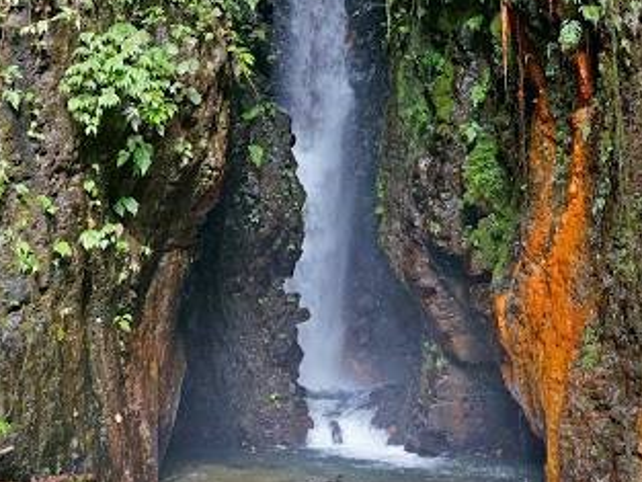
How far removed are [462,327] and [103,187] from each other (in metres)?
6.86

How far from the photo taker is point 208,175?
1064 centimetres

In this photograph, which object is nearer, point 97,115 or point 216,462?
point 97,115

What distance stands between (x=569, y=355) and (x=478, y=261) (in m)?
2.88

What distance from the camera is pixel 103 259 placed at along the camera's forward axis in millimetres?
9103

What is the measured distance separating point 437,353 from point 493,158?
14.6 ft

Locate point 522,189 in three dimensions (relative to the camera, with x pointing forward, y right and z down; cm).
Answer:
(1066, 261, -67)

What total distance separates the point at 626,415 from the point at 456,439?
607 centimetres

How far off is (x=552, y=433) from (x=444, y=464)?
407 centimetres

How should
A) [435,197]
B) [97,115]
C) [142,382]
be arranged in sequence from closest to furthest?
[97,115], [142,382], [435,197]

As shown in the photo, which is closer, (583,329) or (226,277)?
(583,329)

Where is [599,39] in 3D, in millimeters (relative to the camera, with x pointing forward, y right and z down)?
(8439, 2914, -2097)

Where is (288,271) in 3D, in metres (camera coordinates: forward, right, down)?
(15.46, -0.59, 0.55)

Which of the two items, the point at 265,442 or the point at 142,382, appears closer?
the point at 142,382

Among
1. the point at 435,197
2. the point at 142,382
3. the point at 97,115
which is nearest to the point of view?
the point at 97,115

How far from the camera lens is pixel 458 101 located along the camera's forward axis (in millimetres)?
12010

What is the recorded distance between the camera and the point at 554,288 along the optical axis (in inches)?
372

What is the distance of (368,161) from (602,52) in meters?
10.4

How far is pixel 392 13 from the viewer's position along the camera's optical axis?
1333cm

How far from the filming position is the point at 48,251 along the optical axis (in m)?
8.28

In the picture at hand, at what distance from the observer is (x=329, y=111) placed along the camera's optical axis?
755 inches

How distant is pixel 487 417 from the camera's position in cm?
1391

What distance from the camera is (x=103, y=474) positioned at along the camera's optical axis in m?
9.16
